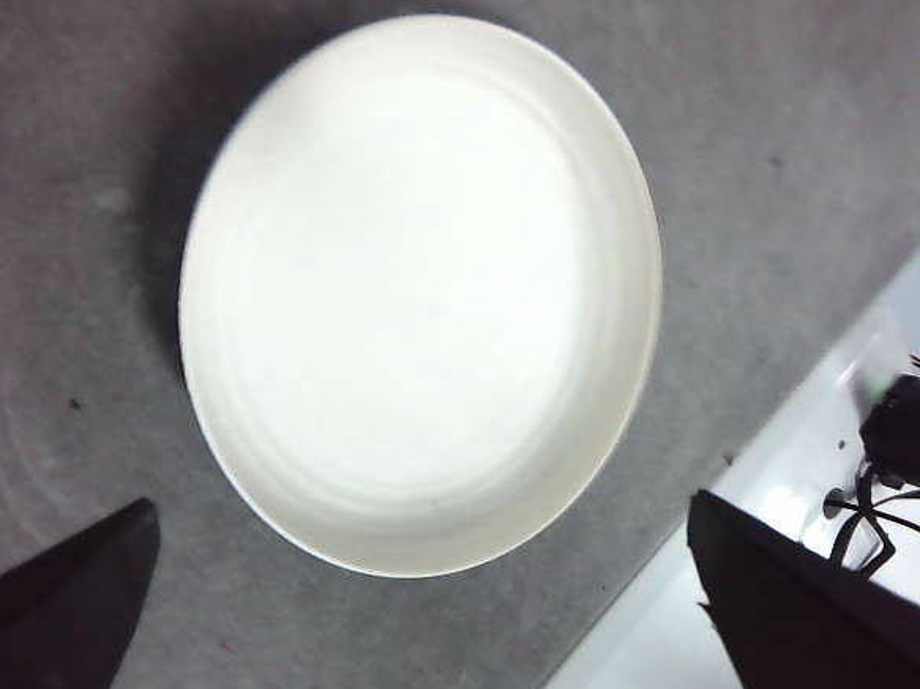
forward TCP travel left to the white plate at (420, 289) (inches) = 6.8
